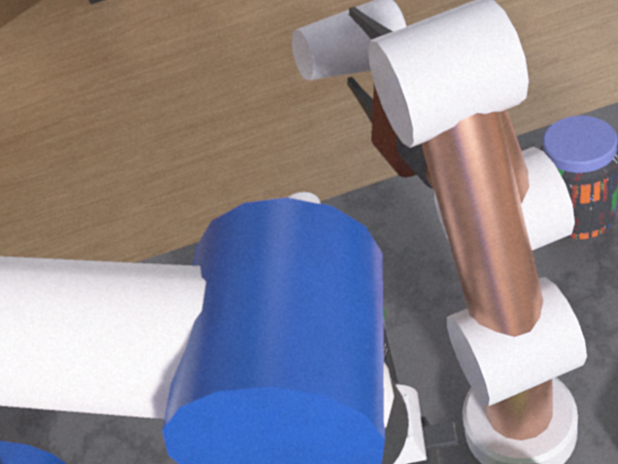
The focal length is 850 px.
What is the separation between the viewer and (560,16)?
99.99 inches

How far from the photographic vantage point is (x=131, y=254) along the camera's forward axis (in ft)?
7.350

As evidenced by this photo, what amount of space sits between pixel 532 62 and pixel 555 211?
1894 millimetres

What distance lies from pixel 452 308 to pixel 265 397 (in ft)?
1.856

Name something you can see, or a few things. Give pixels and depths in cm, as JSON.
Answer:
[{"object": "cup", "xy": [341, 41], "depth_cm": 82.3}, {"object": "jar", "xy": [586, 170], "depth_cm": 84.1}]

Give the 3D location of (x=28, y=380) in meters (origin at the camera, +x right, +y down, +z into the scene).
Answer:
(-0.134, 0.071, 0.410)

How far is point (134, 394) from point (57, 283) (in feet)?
0.217

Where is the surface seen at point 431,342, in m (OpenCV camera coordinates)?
(0.126, 0.114, 0.869)

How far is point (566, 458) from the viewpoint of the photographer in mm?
747

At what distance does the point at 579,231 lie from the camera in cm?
90.1

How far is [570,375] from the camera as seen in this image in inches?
31.86

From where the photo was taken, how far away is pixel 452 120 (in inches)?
22.13

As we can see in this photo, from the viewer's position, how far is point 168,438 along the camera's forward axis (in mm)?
381

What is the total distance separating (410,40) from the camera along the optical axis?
55.1 centimetres

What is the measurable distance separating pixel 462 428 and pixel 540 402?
11.5 centimetres
